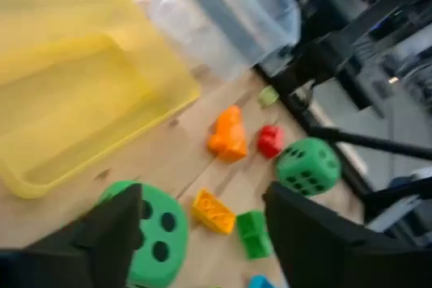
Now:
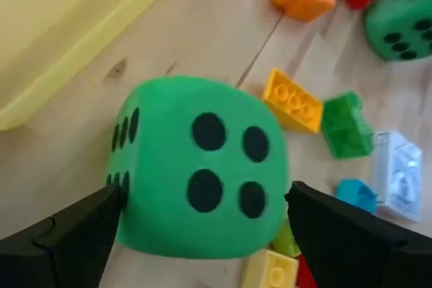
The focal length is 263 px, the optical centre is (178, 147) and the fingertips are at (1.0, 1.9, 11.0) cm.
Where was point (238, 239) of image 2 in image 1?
[150, 271]
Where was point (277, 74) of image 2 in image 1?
[203, 191]
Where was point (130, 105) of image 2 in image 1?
[106, 192]
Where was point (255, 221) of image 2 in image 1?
[161, 263]
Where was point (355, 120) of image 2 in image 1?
[258, 228]
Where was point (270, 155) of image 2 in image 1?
[176, 230]
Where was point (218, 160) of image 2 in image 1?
[145, 225]
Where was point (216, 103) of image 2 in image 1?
[149, 197]
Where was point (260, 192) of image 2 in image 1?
[167, 249]
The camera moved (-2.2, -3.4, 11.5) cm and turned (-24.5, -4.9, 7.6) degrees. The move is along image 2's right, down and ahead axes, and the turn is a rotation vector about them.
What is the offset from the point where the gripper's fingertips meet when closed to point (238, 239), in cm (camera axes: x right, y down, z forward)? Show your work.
Same point in image 1: (150, 271)
Lens distortion: small
Corrected for the turn = (150, 271) rotated by (24.5, 4.9, -7.6) degrees = (182, 151)
Shift in y = 151 - 239 = -88 px
Pixels from centre = 151 - 147 = 4 px
Depth = (focal length * move down - pixels from centre * move ahead) / shift = (263 * (-3.4) - 4 * 11.5) / (-88) = (-894.2 - 46) / (-88) = -940.2 / (-88) = 10.7 cm
Right of the camera = (x - centre x) * depth / focal length = (238 - 178) * 10.7 / 263 = 2.4 cm
Down from the camera = (y - centre y) * depth / focal length = (239 - 147) * 10.7 / 263 = 3.7 cm
Offset = (right, down, depth) - fingertips = (2.4, 3.7, 10.7) - (1.0, 1.9, 11.0) = (1.4, 1.8, -0.3) cm
Between the fingers? maybe
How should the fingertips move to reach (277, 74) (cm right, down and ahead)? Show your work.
Same point in image 1: (203, 191)
Lens distortion: small
Corrected for the turn = (203, 191) rotated by (24.5, 4.9, -7.6) degrees = (225, 71)
Shift in x = 225 - 277 = -52 px
Pixels from centre = 225 - 178 = 47 px
Depth = (focal length * move right - pixels from centre * move ahead) / shift = (263 * (-2.2) - 47 * 11.5) / (-52) = (-578.6 - 540.5) / (-52) = -1119.1 / (-52) = 21.5 cm
Right of the camera = (x - centre x) * depth / focal length = (277 - 178) * 21.5 / 263 = 8.1 cm
Down from the camera = (y - centre y) * depth / focal length = (74 - 147) * 21.5 / 263 = -6.0 cm
Offset = (right, down, depth) - fingertips = (8.1, -6.0, 21.5) - (1.0, 1.9, 11.0) = (7.1, -7.9, 10.5) cm
Between the fingers? no
